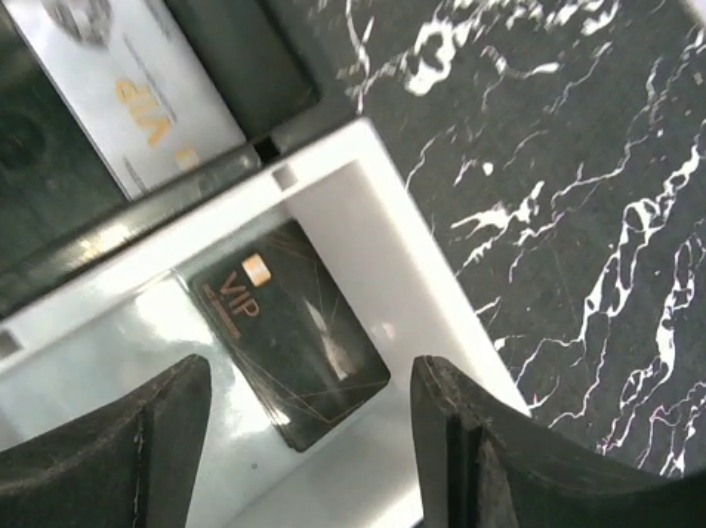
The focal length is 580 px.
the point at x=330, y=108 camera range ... 188 mm
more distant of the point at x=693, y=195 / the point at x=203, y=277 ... The point at x=693, y=195
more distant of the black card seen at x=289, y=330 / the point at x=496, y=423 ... The black card seen at x=289, y=330
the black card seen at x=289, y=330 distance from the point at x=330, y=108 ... 102 mm
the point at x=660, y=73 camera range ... 365 mm
